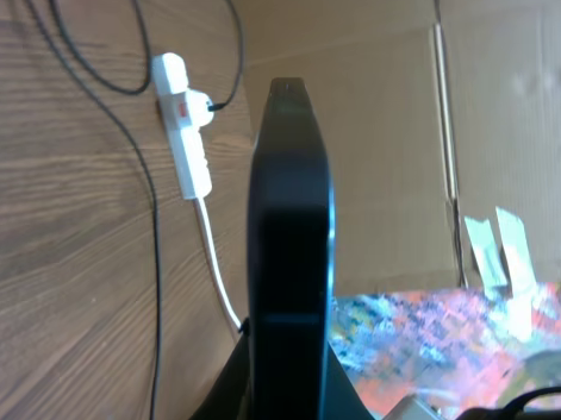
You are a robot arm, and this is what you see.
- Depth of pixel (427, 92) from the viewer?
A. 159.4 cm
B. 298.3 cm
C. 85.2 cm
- C. 85.2 cm
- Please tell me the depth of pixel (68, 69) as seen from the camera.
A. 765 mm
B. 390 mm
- B. 390 mm
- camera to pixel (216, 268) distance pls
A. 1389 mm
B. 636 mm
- B. 636 mm
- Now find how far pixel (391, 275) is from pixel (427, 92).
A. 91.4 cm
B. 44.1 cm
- B. 44.1 cm
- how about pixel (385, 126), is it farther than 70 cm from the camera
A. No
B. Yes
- B. Yes
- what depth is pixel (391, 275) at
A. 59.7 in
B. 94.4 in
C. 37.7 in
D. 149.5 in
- C. 37.7 in
